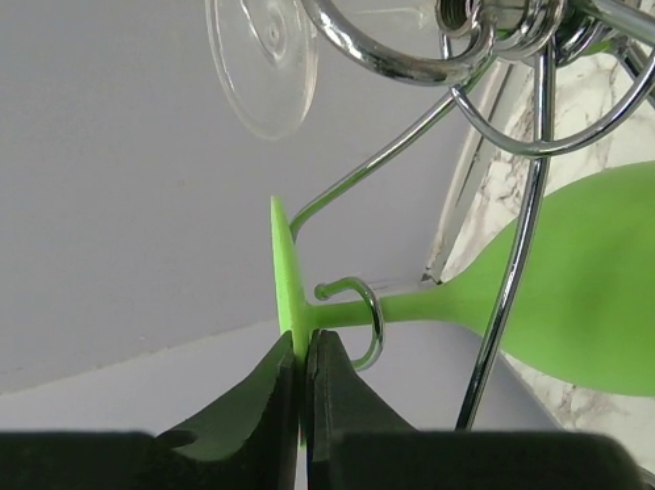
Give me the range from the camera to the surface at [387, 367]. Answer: That's 59.7 cm.
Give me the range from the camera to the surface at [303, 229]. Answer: That's 56.2 cm.
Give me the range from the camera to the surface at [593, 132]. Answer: That's 9.8 cm.
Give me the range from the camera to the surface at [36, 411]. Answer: That's 49.5 cm.
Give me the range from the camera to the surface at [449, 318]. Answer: That's 15.6 cm.
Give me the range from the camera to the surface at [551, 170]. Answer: That's 48.6 cm.
